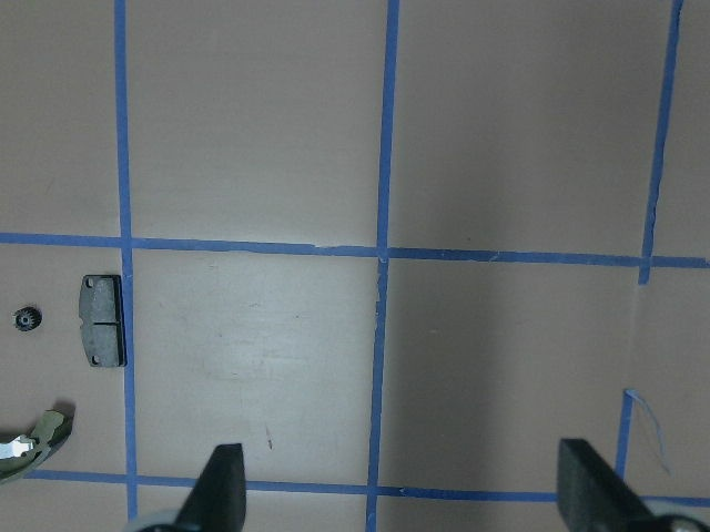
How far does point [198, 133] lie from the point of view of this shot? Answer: Approximately 0.465m
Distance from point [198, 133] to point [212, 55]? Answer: Approximately 0.069m
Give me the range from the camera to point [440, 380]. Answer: Approximately 0.494m
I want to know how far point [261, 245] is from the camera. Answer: Approximately 0.479m
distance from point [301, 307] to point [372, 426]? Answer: Approximately 0.136m
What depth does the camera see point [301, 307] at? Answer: Approximately 0.486m
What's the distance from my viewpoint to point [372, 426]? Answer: Approximately 0.502m
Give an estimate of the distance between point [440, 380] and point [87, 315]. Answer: Approximately 0.343m
